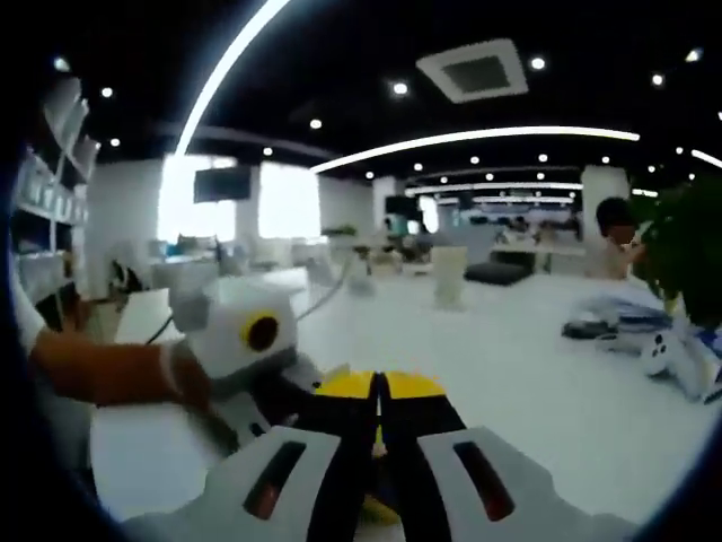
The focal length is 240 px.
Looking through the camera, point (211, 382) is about 10.5 centimeters away.
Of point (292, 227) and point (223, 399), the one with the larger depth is point (292, 227).
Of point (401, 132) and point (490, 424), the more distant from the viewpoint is point (401, 132).
